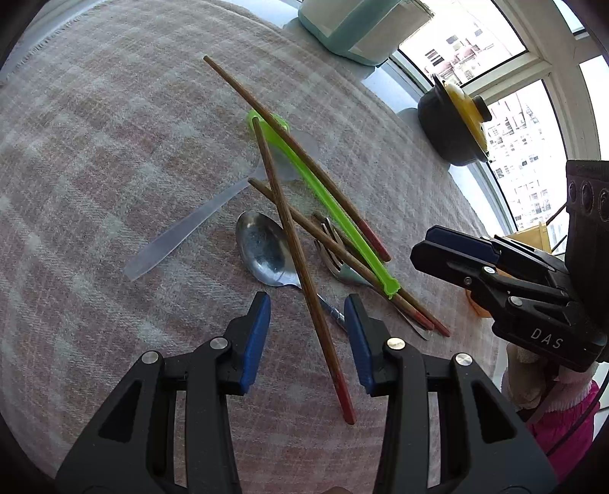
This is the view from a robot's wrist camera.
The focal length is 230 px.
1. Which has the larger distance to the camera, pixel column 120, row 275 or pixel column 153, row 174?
Pixel column 153, row 174
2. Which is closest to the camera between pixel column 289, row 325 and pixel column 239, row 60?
Pixel column 289, row 325
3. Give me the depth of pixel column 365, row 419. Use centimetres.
14.8 centimeters
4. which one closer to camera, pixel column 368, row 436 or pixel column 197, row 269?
Pixel column 197, row 269
